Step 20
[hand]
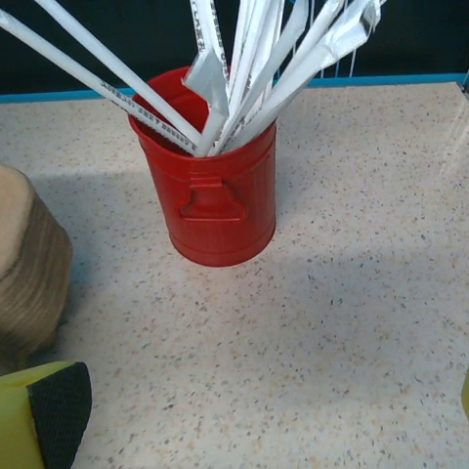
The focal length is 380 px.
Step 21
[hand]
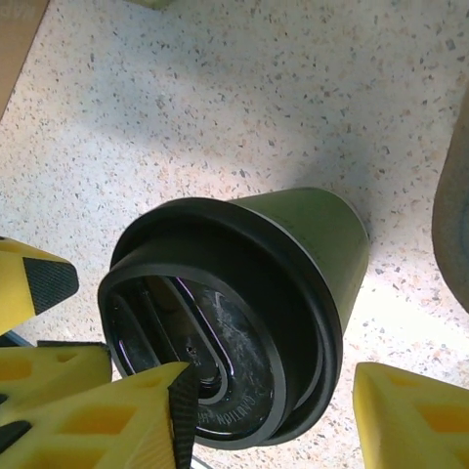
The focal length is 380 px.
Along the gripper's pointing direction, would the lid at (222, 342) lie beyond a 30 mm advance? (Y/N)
N
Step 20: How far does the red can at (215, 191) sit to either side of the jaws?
33 mm to the left
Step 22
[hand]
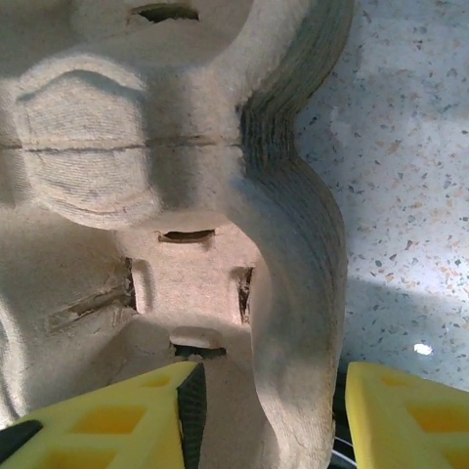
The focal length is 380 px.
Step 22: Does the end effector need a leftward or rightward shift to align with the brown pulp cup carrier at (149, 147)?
Left
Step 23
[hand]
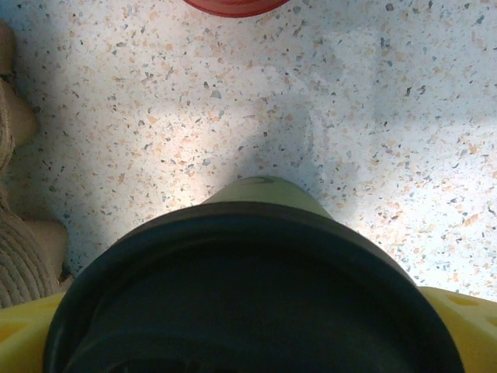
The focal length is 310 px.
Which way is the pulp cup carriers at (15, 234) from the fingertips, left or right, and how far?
101 mm to the left
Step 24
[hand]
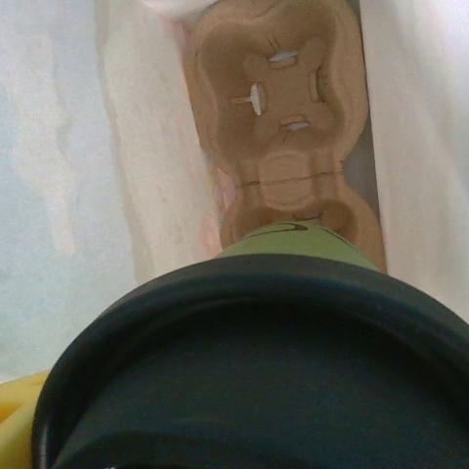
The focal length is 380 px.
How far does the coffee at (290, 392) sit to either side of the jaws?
2 mm to the right
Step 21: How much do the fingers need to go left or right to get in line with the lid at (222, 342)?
14 mm to the left
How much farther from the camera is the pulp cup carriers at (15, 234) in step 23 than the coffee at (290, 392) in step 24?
76 mm
